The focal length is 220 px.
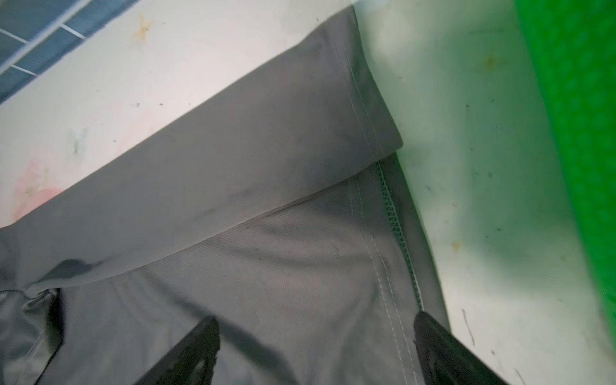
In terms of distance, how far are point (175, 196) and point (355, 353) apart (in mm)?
191

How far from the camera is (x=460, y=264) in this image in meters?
0.127

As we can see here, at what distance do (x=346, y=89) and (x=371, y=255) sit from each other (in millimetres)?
110

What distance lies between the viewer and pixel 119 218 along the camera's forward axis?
22.2cm

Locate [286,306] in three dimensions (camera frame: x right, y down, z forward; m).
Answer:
(-0.020, 0.073, 0.159)

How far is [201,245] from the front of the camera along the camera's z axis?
184 millimetres

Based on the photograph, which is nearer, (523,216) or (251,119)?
(523,216)

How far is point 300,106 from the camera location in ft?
0.544

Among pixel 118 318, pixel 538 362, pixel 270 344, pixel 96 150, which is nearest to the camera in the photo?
pixel 538 362

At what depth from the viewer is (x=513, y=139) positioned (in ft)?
0.403

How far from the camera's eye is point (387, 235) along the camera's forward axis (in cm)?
14.0

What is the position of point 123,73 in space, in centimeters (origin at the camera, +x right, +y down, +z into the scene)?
(-20.7, -13.0, 23.6)

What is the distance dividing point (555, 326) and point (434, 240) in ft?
0.224

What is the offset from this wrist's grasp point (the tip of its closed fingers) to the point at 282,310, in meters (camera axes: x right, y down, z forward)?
(-0.021, 0.025, 0.065)

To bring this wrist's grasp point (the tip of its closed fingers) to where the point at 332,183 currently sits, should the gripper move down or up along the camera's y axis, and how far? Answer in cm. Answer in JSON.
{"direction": "up", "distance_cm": 6.1}

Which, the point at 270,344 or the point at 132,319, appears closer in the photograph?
the point at 270,344

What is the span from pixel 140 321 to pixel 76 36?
36.6 centimetres

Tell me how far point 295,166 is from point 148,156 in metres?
0.161

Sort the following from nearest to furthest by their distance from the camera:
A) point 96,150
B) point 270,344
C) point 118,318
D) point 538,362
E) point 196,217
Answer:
1. point 538,362
2. point 270,344
3. point 196,217
4. point 118,318
5. point 96,150

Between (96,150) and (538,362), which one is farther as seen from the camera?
(96,150)

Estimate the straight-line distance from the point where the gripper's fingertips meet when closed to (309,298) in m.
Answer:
0.061

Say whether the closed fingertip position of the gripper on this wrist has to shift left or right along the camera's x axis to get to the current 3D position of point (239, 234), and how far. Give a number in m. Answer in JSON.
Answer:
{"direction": "left", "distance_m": 0.059}

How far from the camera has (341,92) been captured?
0.510ft

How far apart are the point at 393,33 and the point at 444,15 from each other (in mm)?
31

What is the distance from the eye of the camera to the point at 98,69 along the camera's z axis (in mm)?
251

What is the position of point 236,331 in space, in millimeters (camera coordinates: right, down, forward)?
(-60, 96, 169)

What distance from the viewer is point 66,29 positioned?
0.286 metres
